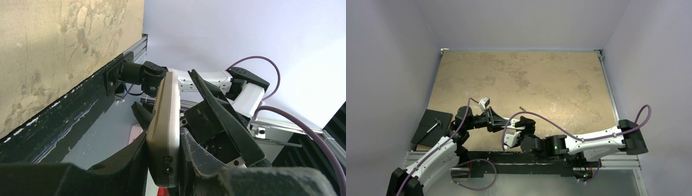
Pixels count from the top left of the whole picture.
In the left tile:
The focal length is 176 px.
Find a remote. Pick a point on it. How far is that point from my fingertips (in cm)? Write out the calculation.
Where the fingertips would meet: at (166, 128), depth ≈ 14.8 cm
Remote: at (165, 122), depth ≈ 10.7 cm
Forward = object depth - fingertip depth = 10.7 - 14.8 = -4.1 cm
Right of the fingertips ≈ 0.2 cm
Down from the fingertips ≈ -1.0 cm
Total distance = √(forward² + right² + down²) = √((-4.1)² + 0.2² + (-1.0)²) = 4.2 cm
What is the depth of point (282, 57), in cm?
72.7
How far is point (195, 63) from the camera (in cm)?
78.5
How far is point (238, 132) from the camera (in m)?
0.19
